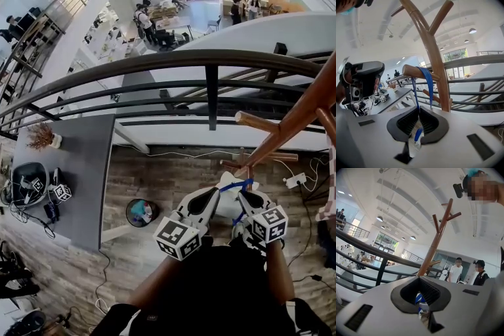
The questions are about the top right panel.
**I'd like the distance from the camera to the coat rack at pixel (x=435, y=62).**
11.0 cm.

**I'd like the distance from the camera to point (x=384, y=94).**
85.3 cm.

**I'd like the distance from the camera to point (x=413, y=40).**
346.3 cm.

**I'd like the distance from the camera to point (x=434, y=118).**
6.6 cm.

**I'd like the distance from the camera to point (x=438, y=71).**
11.6 cm.

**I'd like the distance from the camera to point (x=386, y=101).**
76.6 cm.

